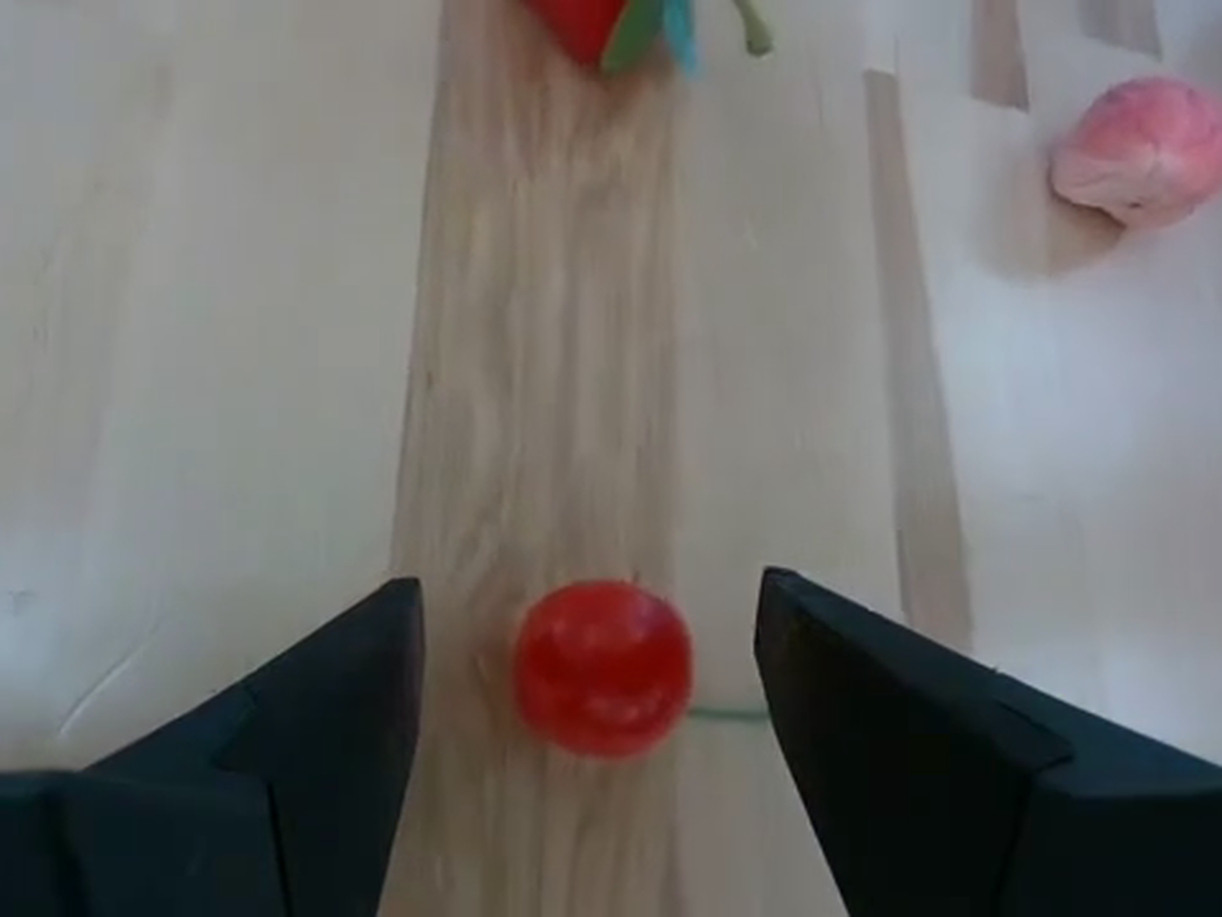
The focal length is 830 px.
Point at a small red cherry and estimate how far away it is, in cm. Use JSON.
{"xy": [602, 668], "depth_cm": 11.0}
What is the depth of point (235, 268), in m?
0.130
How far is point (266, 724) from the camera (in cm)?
6.6
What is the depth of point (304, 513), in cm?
12.3
